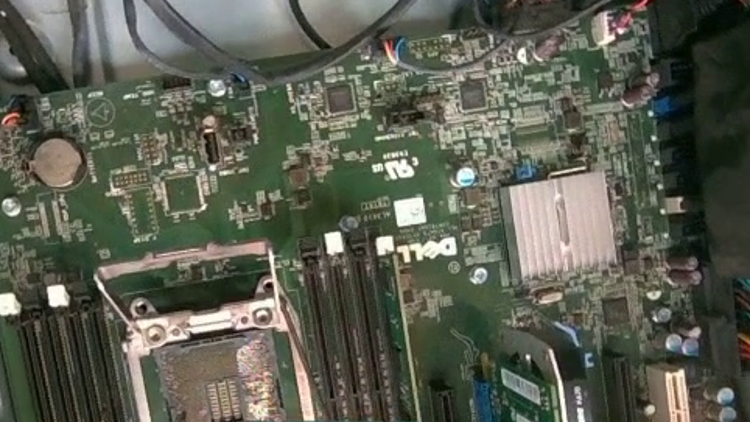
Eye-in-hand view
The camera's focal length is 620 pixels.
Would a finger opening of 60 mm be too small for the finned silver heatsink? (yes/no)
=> No
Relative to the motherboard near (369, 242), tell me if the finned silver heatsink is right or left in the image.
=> right
